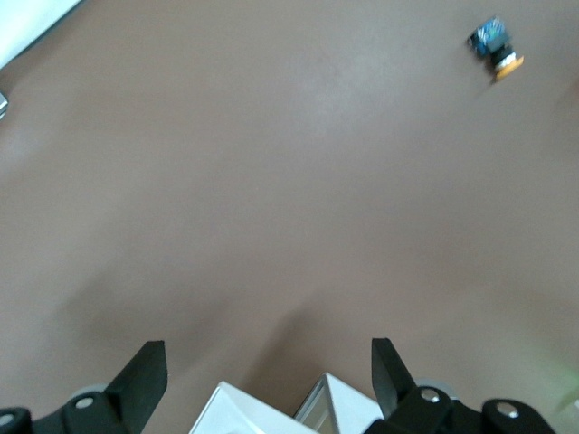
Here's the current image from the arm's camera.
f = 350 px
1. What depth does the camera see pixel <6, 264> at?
54.9 cm
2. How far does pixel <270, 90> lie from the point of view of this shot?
52.4 cm
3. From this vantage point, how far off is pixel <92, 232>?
54.4 cm
